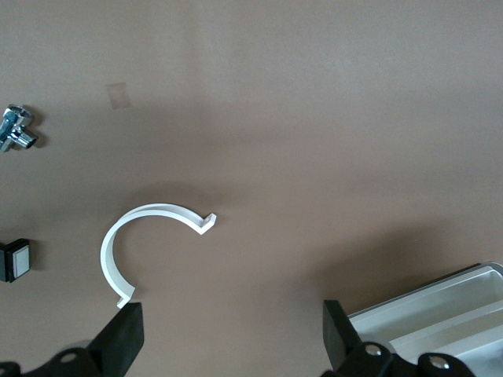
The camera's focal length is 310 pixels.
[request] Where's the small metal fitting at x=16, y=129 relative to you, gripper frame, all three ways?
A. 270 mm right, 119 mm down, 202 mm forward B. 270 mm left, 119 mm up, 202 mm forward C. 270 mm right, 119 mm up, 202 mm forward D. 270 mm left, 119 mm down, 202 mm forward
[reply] B.
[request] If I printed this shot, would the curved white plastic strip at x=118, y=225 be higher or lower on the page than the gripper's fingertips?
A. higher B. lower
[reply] A.
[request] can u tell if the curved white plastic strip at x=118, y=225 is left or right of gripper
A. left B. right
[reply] A.
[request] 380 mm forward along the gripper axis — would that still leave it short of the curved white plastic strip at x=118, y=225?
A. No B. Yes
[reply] A.
